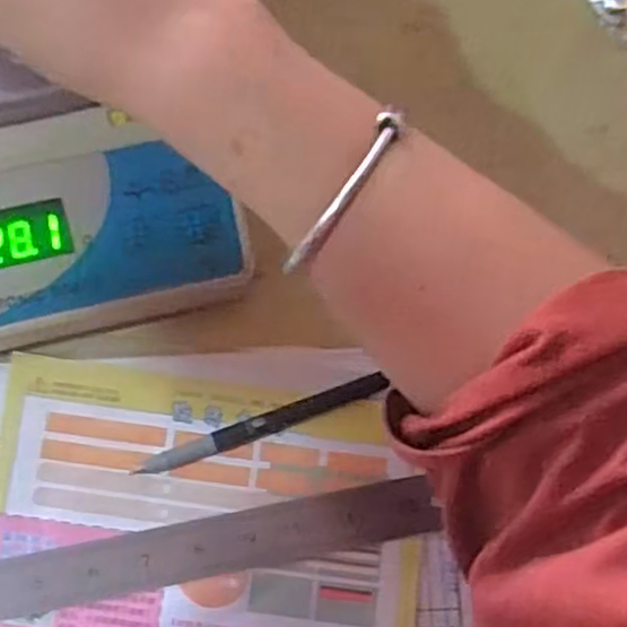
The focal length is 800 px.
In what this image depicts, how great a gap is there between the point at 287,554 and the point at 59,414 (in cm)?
12.8

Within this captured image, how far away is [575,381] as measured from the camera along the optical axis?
23.8cm

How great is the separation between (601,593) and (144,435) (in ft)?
0.736

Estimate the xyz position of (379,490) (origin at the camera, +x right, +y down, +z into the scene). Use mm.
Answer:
(30, 87, 382)

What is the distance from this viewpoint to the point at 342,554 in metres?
0.371

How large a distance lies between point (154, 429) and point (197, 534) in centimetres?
5.5

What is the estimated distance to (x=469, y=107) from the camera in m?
0.453

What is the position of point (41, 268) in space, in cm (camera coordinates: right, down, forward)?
(-12.5, -1.8, 36.5)

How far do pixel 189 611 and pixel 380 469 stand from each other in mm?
114

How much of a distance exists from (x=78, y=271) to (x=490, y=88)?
240 mm

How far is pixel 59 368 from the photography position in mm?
379

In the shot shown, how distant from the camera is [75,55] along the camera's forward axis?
11.10 inches

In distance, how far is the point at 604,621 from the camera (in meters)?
0.219

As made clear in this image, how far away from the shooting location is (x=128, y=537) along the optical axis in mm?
355

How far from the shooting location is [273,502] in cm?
37.1

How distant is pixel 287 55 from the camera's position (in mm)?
283

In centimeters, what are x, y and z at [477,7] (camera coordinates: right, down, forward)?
(8.3, -15.5, 47.8)

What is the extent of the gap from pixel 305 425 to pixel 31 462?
133mm
